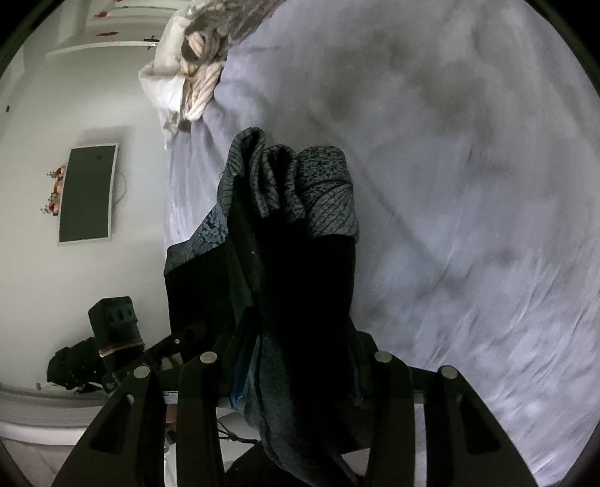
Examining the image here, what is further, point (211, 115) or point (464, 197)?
point (211, 115)

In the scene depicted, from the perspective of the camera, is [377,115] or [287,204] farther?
[377,115]

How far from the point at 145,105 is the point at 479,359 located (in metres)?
2.329

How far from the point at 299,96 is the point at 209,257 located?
0.222 metres

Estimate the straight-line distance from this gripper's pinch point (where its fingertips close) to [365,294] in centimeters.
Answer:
10.0

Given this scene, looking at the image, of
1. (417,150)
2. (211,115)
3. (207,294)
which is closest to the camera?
(417,150)

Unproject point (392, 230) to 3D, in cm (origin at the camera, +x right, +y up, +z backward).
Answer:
(8.3, 2.2, -18.3)

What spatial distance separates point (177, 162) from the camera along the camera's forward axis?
73.6 centimetres

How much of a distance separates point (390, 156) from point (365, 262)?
9.9cm

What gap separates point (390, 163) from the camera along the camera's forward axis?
0.179 metres

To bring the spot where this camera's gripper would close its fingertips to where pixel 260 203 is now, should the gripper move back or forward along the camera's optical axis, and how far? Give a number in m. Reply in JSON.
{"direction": "back", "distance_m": 0.028}

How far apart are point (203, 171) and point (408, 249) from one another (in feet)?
1.592

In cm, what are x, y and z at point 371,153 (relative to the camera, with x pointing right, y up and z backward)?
(7.1, 9.6, -19.1)

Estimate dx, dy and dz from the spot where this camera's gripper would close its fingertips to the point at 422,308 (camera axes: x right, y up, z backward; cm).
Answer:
(10.1, -0.5, -3.3)

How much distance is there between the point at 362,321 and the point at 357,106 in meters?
0.212

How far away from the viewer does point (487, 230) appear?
0.120 metres

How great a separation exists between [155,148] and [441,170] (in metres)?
1.918

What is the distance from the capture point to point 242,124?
352 millimetres

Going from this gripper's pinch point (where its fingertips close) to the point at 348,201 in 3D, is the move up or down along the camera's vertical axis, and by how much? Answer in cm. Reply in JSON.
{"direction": "up", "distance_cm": 6.2}

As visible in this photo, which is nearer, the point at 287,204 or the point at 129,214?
the point at 287,204

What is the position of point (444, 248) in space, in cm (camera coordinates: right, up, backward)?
(11.3, 0.6, -14.8)

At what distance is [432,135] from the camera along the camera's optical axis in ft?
0.469

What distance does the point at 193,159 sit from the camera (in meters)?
0.570

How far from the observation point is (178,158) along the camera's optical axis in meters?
0.726

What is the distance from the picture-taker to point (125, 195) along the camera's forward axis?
124.8cm

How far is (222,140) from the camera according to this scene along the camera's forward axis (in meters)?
0.406

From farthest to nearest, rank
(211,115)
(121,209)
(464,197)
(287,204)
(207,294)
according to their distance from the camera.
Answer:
(121,209) → (211,115) → (207,294) → (464,197) → (287,204)
